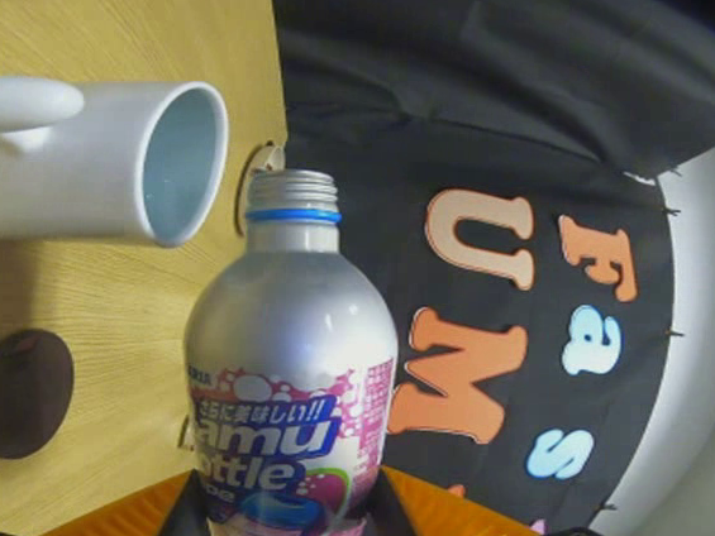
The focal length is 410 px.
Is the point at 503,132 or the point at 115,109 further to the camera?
the point at 503,132

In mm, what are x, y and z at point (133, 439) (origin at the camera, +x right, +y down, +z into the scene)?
(-239, 210, 365)

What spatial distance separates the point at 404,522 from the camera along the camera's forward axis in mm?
95

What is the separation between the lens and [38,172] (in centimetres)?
10.2

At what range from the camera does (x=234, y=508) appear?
0.327ft

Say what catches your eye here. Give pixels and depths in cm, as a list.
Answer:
- uncapped juice bottle (289,389): 9.5 cm
- white cup (89,162): 10.6 cm

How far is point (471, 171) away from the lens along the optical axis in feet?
3.215

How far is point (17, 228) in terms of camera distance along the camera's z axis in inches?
4.62

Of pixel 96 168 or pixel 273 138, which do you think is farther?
pixel 273 138

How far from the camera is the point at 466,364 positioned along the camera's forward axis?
2.984ft

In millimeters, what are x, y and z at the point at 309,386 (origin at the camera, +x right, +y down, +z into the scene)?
(-11, 33, 96)

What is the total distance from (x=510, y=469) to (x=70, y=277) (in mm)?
1031

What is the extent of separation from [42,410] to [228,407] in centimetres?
20.0

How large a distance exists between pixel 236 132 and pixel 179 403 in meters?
0.434

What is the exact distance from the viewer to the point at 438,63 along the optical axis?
2.451ft

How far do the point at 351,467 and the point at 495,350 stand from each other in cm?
89.4

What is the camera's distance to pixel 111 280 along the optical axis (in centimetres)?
27.1

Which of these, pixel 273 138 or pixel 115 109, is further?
pixel 273 138
